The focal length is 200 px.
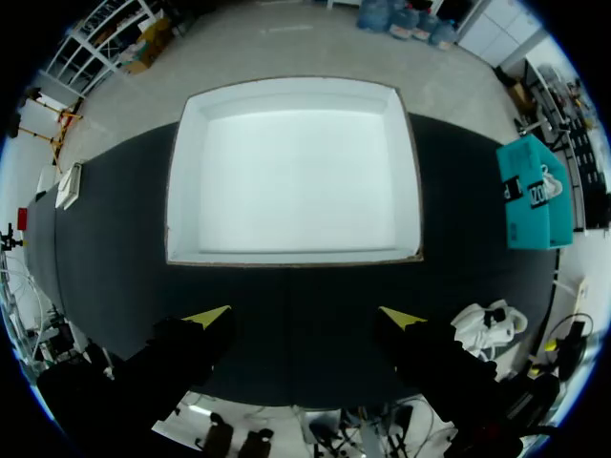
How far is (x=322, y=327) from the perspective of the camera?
0.350 m

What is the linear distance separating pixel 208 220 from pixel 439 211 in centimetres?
46.0

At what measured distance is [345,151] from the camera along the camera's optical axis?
34.9 cm

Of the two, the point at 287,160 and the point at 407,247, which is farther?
the point at 287,160

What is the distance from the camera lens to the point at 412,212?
0.881 ft

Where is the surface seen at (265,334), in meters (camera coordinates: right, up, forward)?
(-0.078, -0.194, 0.350)

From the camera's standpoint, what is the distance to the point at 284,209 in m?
0.349

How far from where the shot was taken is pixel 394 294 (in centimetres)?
34.9

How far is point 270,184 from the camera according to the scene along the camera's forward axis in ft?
1.146

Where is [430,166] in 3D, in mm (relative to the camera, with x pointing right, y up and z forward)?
(260, 142, 349)

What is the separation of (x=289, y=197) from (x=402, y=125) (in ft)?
0.761

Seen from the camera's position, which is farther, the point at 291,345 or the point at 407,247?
the point at 291,345

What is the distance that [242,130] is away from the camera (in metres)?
0.349

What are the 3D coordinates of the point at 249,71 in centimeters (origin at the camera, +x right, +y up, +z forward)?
(-13.9, 40.1, 36.1)

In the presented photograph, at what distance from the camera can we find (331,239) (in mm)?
349

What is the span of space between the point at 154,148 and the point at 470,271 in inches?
31.78

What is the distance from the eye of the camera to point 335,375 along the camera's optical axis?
1.148 ft

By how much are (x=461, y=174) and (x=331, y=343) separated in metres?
0.467

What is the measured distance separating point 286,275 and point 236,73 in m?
0.490

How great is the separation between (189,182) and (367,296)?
1.257ft

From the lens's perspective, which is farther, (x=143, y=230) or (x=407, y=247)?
(x=143, y=230)
